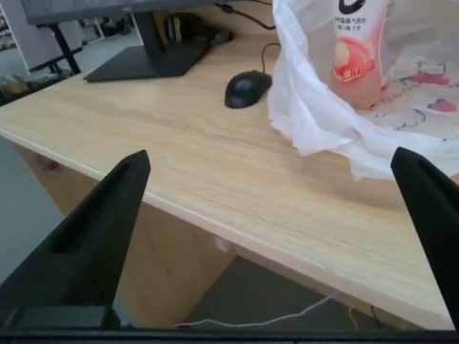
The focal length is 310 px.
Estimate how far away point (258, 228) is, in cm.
26.2
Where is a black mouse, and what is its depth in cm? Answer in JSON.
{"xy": [248, 86], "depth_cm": 44.5}
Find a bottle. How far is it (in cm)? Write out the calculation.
Location: (360, 67)
Endpoints: (333, 53), (388, 55)
Size in the image = √((388 − 333)² + (55 − 53)²) = 55 px
Real size ≈ 6.1 cm
Depth = focal length × real size / size in the image = 310 × 6.1 / 55 = 34.4 cm
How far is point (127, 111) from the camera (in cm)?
50.5
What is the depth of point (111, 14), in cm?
62.5
